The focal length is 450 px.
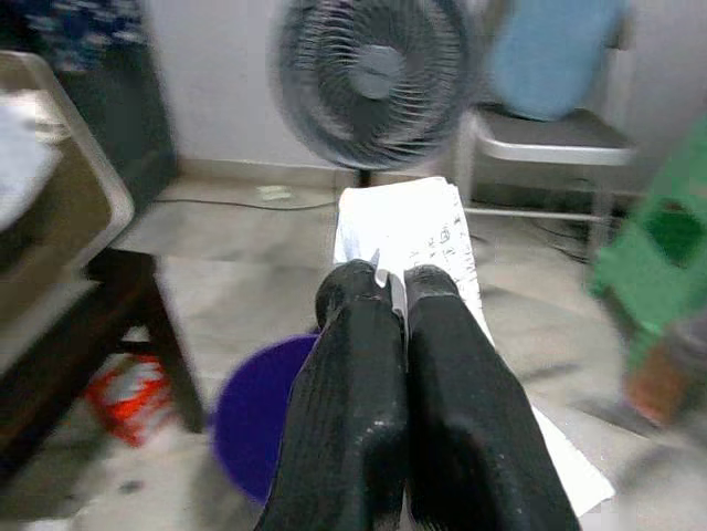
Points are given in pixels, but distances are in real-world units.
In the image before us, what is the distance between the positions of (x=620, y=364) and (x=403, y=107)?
829 millimetres

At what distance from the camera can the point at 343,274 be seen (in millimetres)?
90

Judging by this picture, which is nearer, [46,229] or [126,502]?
[46,229]

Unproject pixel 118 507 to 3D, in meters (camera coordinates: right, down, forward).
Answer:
(-0.410, 0.432, 0.797)

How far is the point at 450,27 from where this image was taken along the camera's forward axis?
0.52m

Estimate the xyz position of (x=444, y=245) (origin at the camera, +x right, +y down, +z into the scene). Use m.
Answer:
(0.025, -0.005, 0.122)

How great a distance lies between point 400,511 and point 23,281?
1.548ft

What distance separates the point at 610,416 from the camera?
922 millimetres

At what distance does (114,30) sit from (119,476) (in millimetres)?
1031

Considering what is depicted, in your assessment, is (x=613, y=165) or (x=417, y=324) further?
(x=613, y=165)

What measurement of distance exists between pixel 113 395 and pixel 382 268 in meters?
0.89

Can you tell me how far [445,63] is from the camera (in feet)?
1.77

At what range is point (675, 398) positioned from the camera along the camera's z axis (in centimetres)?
87.3

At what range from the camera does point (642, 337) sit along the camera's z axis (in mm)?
978

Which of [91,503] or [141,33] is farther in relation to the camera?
[141,33]

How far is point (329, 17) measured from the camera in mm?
520

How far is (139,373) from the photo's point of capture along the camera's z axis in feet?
2.81

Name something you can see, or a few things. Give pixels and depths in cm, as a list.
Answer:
- white paper (408, 227): 11.6 cm
